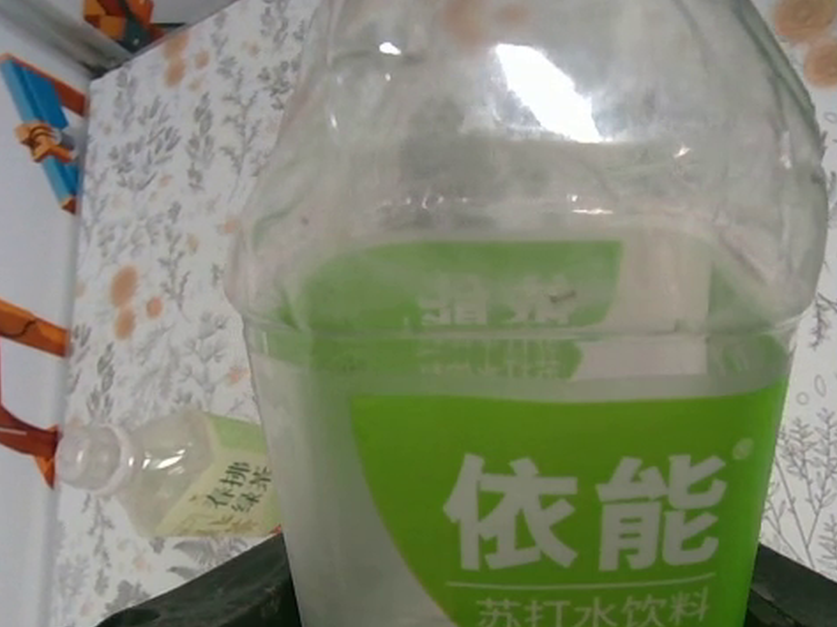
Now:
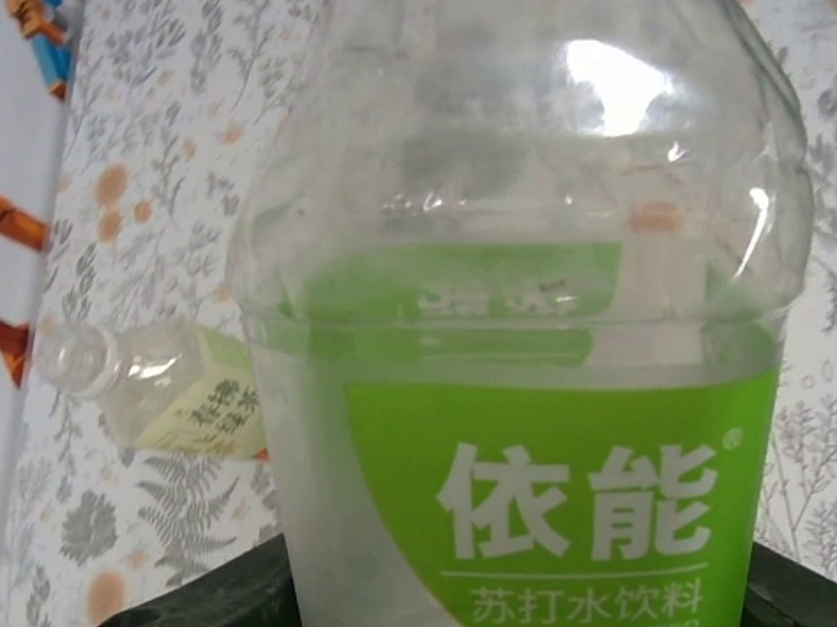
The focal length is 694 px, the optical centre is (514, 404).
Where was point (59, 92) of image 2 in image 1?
[70, 207]
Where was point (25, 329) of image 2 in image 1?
[54, 431]
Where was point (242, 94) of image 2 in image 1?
[237, 187]
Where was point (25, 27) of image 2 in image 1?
[36, 151]
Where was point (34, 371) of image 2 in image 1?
[60, 473]
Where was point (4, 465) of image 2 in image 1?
[44, 564]
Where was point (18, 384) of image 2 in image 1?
[51, 484]
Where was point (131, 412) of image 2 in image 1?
[150, 502]
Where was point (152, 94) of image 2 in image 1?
[154, 197]
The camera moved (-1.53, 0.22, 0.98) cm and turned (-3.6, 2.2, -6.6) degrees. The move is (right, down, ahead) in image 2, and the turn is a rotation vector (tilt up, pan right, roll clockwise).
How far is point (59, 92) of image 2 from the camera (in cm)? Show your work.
In image 1: (70, 207)
Lens distortion: small
With the camera's turn undone = (70, 207) rotated by (3.6, -2.2, 6.6) degrees = (50, 99)
Disparity in x = 50 - 59 = -9 px, too small to triangulate
Depth ≈ 69.9 cm
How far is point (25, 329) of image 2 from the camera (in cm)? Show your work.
In image 1: (54, 431)
Lens distortion: small
With the camera's turn undone = (54, 431) rotated by (3.6, -2.2, 6.6) degrees = (16, 331)
Disparity in x = 16 - 25 = -9 px, too small to triangulate
Depth ≈ 65.0 cm
